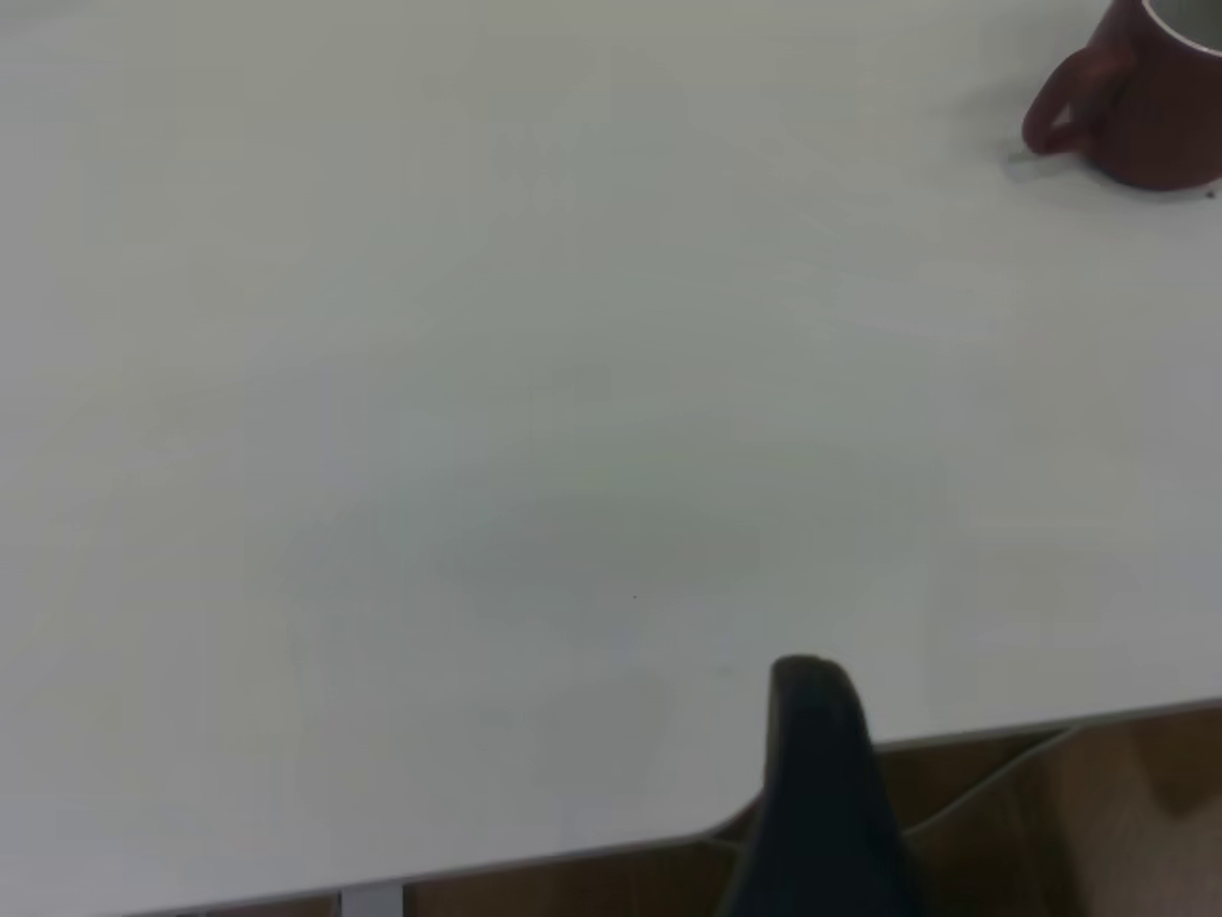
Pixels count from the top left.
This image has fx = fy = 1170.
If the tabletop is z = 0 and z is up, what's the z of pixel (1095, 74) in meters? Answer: It's 0.068 m up.
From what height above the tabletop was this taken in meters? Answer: The camera is at 0.467 m.
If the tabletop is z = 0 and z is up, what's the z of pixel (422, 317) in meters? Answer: Its height is 0.000 m.
